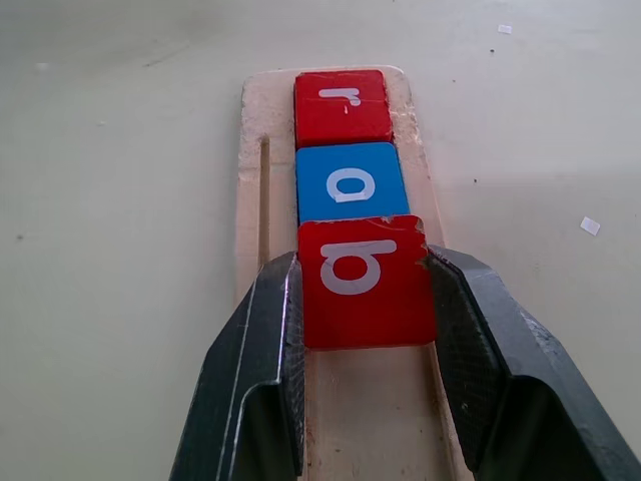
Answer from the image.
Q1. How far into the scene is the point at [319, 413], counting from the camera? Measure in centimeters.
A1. 9.6

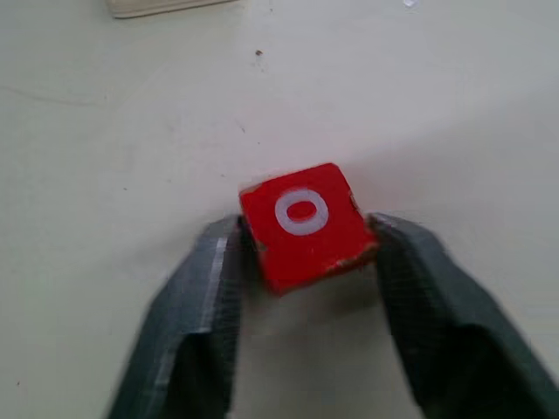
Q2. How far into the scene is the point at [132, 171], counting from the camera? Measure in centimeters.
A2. 12.1

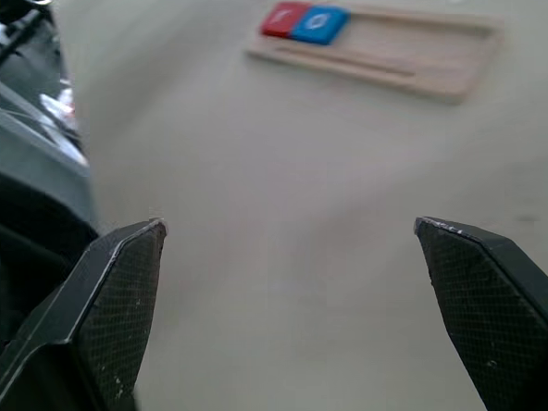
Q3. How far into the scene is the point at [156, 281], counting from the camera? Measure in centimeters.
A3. 9.3

